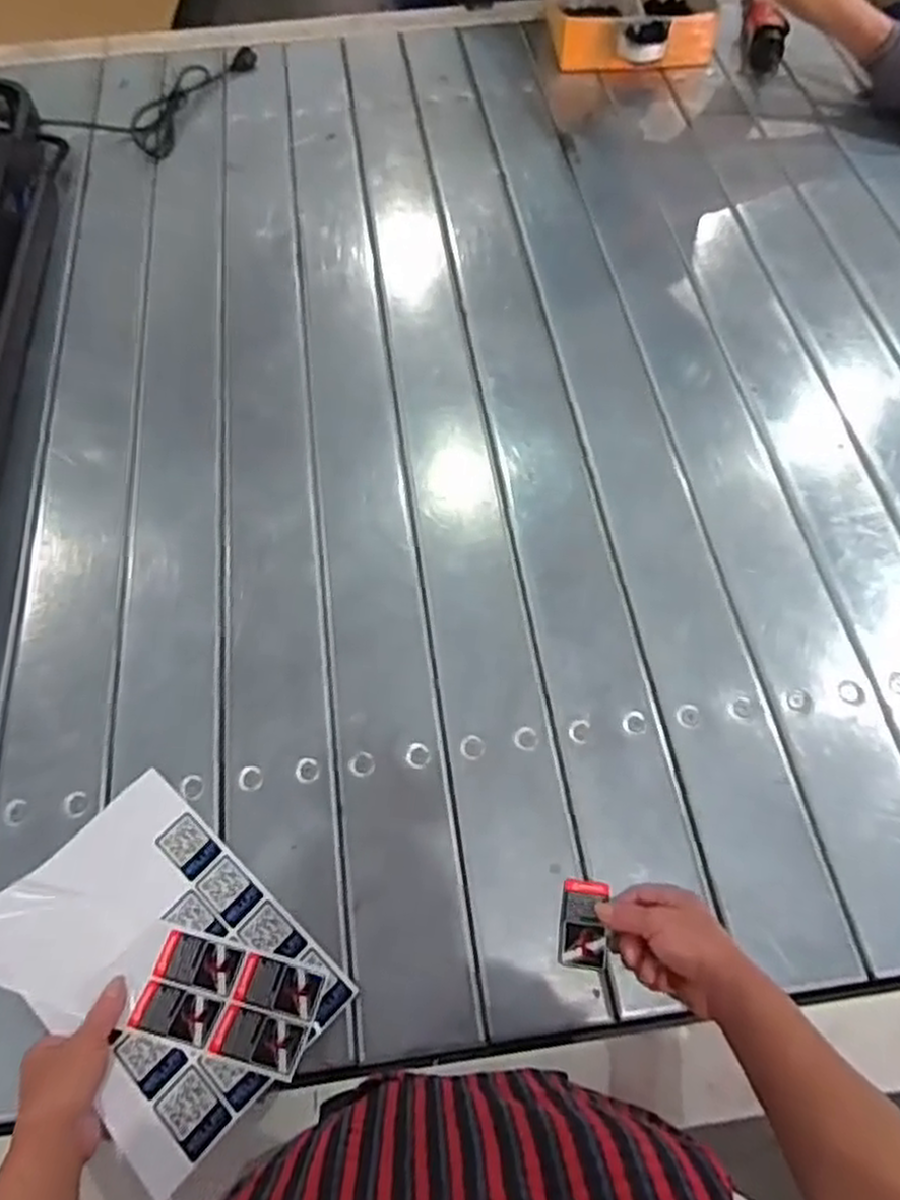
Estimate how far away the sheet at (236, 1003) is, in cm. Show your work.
Endpoints: (148, 976), (311, 1030)
Physical size ≈ 13.0 cm
Apparent size = √((311 - 148)² + (1030 - 976)²) = 172 px
Focal length ≈ 760 px
Distance from the camera = focal length × physical size / apparent size = 760 × 13.0 / 172 = 57.4 cm
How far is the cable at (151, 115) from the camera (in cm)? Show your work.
Endpoints: (43, 128), (254, 50)
Physical size ≈ 36.4 cm
Apparent size = √((254 - 43)² + (128 - 50)²) = 225 px
Distance from the camera = focal length × physical size / apparent size = 760 × 36.4 / 225 = 123.0 cm
